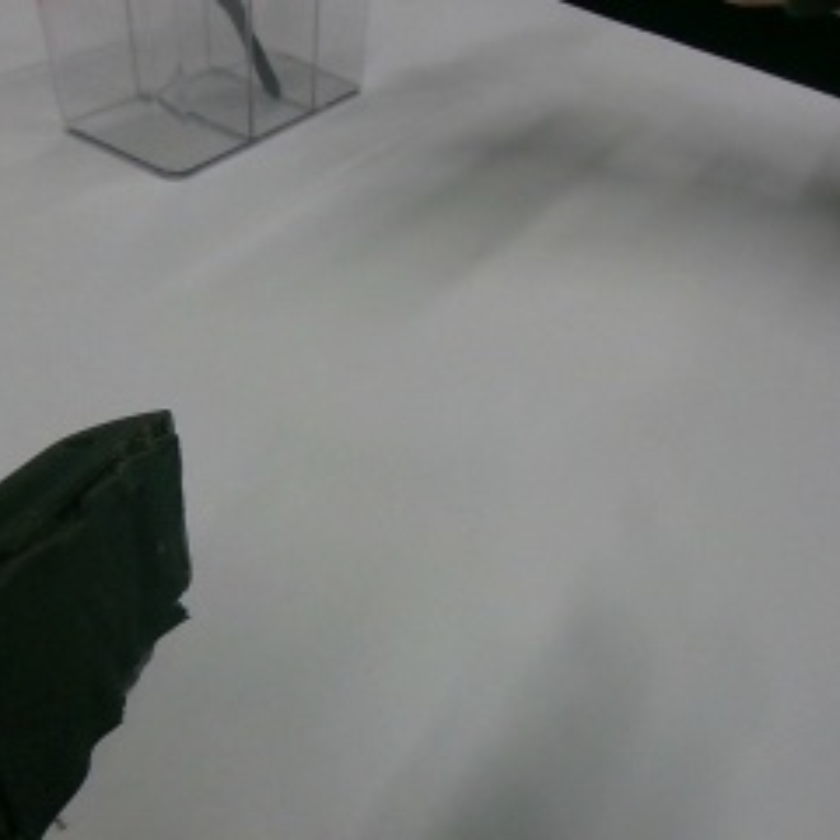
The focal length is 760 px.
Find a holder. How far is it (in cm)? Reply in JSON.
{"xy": [197, 82], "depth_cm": 27.1}
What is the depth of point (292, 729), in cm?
15.0
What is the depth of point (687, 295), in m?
0.29
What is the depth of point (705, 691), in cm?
17.2
